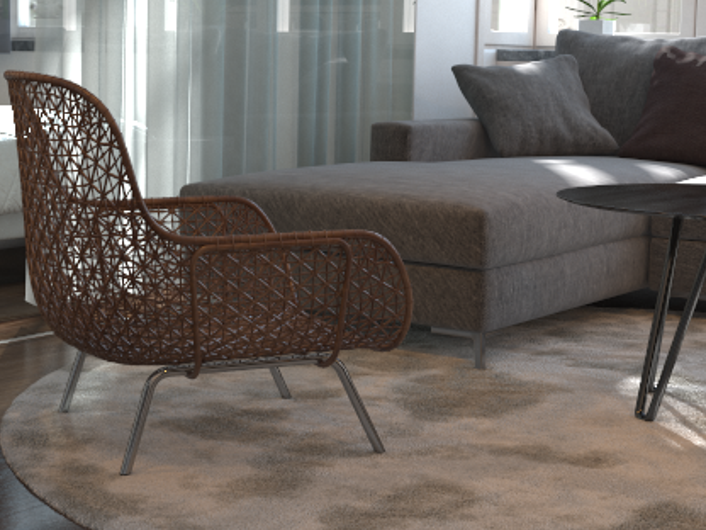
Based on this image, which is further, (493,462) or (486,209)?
(486,209)

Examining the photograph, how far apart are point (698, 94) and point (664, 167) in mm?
368

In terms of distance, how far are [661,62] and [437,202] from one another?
180 cm

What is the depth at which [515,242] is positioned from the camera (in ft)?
12.3

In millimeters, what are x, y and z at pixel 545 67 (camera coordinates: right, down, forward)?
(680, -700, 5317)

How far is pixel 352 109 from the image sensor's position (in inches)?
203

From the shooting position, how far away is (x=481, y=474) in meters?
2.74

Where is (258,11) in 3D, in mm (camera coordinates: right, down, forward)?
(-295, -795, 4674)

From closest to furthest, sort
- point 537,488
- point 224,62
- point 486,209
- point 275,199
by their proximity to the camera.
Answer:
point 537,488, point 486,209, point 275,199, point 224,62

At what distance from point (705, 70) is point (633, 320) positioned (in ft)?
3.63

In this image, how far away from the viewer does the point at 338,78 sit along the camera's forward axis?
508cm

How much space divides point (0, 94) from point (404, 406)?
1374 mm

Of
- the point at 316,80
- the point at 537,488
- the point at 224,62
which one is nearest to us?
the point at 537,488

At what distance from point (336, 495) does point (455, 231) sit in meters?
1.20

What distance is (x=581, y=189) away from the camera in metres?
3.39

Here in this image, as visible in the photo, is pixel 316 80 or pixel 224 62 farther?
pixel 316 80

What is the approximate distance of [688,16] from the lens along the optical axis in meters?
5.87

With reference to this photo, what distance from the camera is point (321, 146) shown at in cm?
503

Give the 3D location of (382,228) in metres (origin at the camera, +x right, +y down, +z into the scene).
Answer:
(0.07, -0.09, 3.76)

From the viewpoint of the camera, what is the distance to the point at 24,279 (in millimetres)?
3940

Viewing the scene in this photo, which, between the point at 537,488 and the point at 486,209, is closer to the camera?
the point at 537,488

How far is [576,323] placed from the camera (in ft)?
14.3

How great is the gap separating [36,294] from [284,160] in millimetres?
2110
